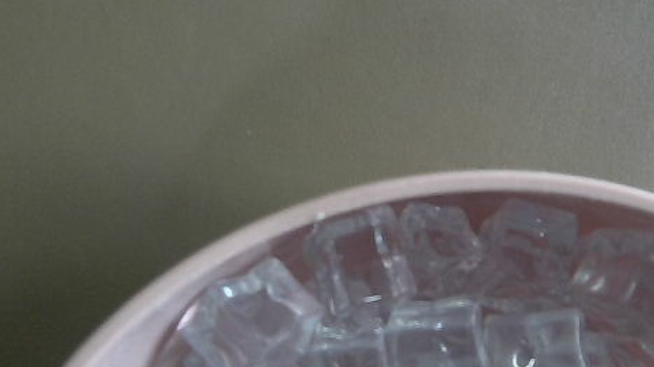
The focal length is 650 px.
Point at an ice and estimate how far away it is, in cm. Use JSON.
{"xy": [251, 324], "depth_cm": 15.6}
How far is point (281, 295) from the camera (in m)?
0.164
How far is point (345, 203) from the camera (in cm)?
11.4
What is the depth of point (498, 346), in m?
0.163
